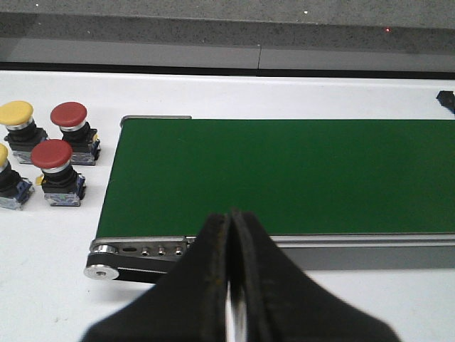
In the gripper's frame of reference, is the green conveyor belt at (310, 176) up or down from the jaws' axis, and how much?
It's 7.2 cm down.
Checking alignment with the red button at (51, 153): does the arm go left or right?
The red button at (51, 153)? left.
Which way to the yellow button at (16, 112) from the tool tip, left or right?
Should be left.
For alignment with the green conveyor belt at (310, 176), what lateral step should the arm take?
From here, 8.7 cm to the right.
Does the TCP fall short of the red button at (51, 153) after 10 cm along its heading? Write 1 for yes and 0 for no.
1
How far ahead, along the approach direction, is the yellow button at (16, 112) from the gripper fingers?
Something like 28.5 cm.
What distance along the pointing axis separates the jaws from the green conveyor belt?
About 22.8 cm, forward only.
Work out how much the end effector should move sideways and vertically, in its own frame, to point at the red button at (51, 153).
Move 17.1 cm to the left and 4.8 cm down.
